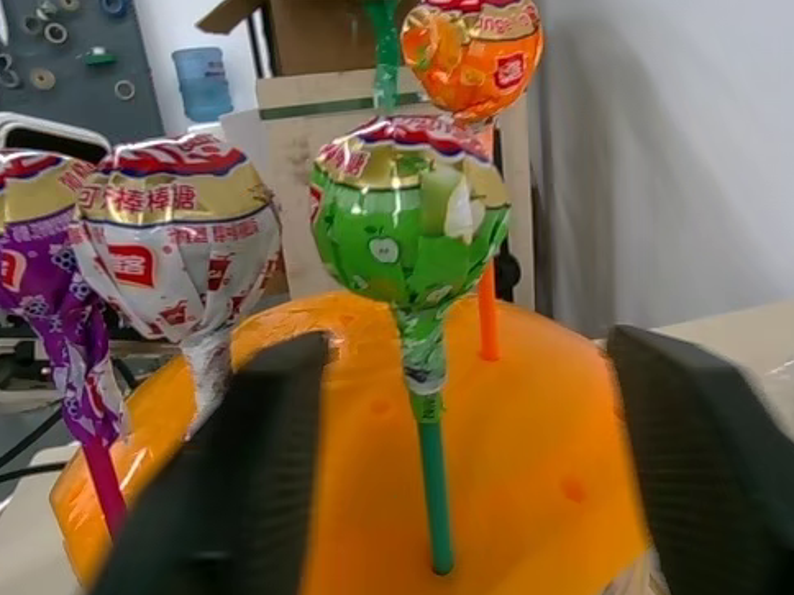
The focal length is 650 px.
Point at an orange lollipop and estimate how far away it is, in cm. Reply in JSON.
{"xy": [473, 36], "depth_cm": 14.6}
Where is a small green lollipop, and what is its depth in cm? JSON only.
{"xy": [407, 190], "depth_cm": 10.1}
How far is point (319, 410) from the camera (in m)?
0.095
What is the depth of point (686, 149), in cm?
92.2
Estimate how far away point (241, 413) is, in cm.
7.6
